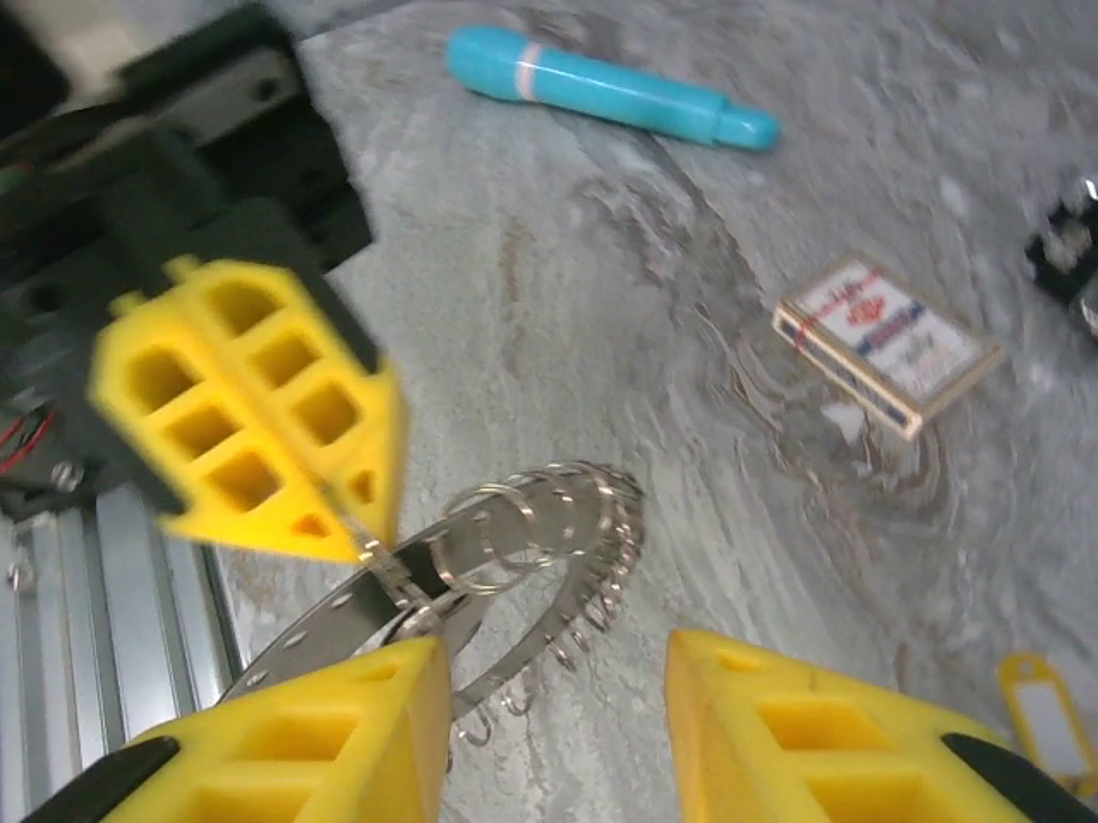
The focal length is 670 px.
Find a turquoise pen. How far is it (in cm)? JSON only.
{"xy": [501, 64], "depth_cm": 45.5}
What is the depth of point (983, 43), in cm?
47.3
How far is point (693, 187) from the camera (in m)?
0.42
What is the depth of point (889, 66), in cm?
46.9
